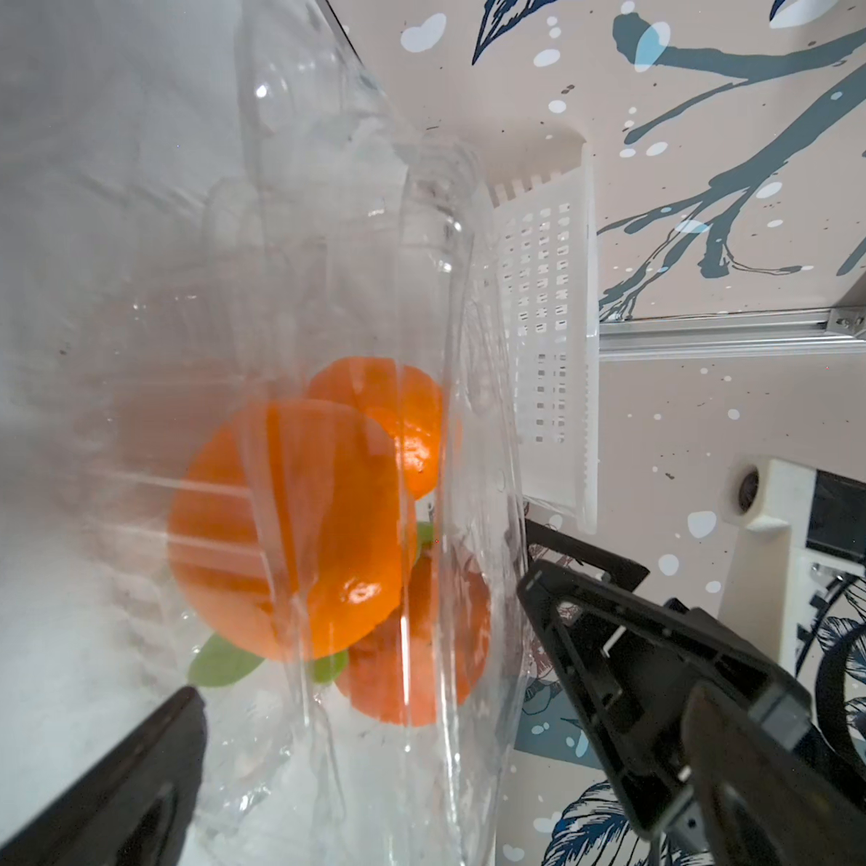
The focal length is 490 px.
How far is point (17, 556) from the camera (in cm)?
10.6
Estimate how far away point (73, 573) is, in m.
0.12
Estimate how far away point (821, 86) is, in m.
0.31
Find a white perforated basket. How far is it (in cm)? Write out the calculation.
Pixel: (544, 213)
Edge pixels: (542, 181), (561, 513)
Apparent size = sqrt((561 - 542)**2 + (513 - 181)**2) = 333 px
True size ~ 22.9 cm
Depth = focal length * true size / apparent size = 490 * 22.9 / 333 = 33.7 cm
